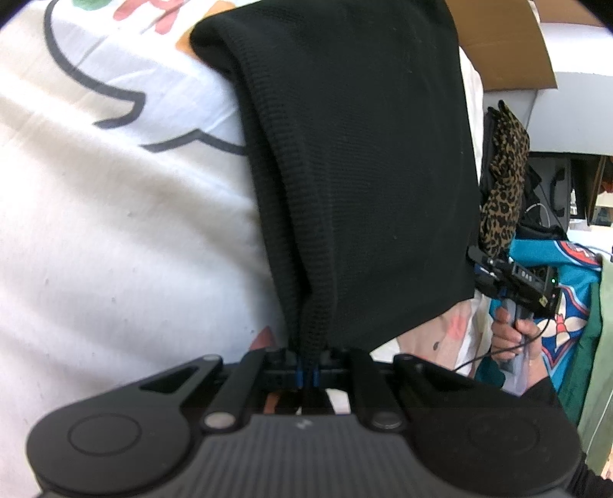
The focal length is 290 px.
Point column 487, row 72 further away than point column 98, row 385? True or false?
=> True.
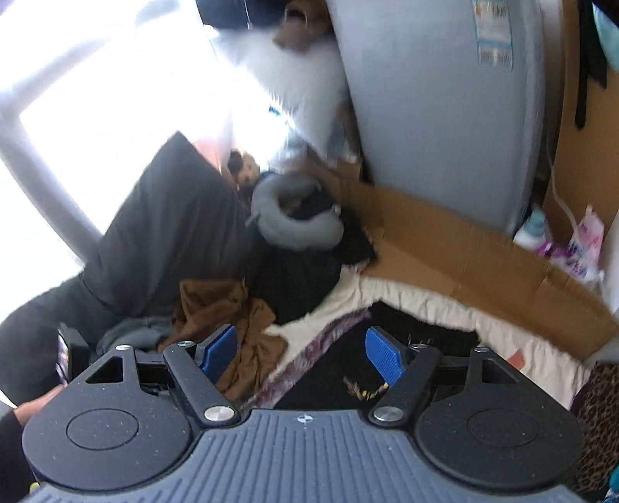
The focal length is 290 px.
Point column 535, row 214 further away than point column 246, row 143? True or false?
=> False.
